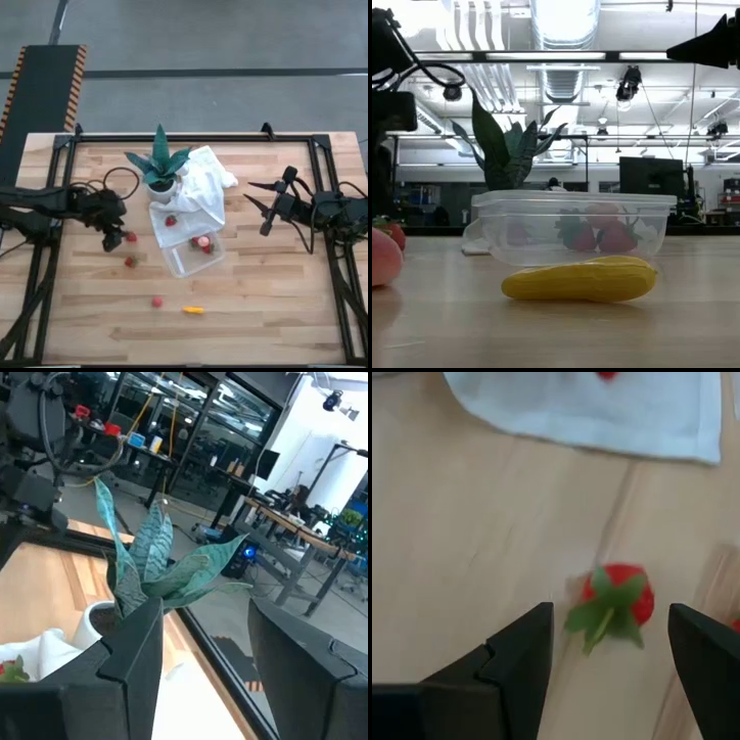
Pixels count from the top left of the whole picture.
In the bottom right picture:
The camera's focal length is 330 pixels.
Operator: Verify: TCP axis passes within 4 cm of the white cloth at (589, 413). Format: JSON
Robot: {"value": false}
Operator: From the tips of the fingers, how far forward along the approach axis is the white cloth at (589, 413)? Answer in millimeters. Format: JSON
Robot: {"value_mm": 93}
